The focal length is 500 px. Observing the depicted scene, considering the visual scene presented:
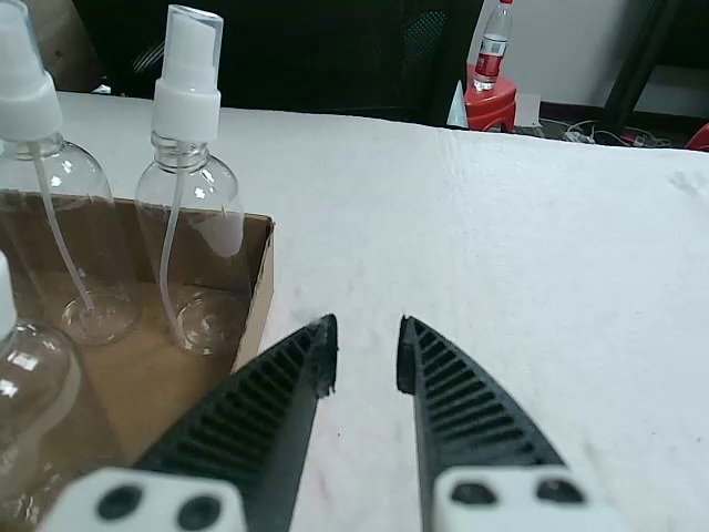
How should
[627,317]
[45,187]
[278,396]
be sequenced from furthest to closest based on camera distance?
[627,317]
[45,187]
[278,396]

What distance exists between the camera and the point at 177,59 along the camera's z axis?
7.54 inches

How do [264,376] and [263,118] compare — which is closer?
[264,376]

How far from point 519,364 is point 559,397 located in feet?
0.101

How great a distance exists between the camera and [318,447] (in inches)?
10.67

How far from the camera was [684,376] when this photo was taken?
1.092 ft

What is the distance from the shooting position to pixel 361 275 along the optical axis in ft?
1.217

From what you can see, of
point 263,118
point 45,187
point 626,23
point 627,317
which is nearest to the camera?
point 45,187

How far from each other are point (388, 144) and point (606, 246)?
235 millimetres

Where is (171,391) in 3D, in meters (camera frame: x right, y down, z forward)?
(-0.111, 0.073, 0.290)

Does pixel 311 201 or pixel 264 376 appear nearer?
pixel 264 376

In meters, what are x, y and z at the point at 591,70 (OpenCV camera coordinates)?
(0.862, -0.741, 1.897)

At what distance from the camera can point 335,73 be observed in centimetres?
64.0

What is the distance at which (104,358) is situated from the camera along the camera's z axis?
29.9cm

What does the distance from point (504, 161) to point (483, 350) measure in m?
0.270

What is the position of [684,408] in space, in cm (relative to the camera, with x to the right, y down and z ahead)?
(20.0, 8.9, 31.3)

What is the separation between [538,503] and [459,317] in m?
0.282

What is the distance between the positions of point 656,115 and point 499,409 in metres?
2.248

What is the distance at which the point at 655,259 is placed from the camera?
42.5 cm

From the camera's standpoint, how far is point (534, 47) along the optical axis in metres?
1.847

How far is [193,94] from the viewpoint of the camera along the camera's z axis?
199 millimetres

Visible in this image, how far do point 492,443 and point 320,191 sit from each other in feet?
1.250

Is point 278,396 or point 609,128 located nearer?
point 278,396
